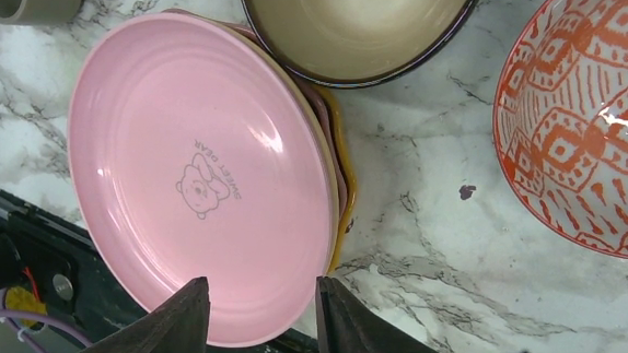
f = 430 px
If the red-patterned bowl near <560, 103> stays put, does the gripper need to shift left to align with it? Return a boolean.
False
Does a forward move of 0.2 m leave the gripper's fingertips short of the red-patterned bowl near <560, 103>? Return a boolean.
False
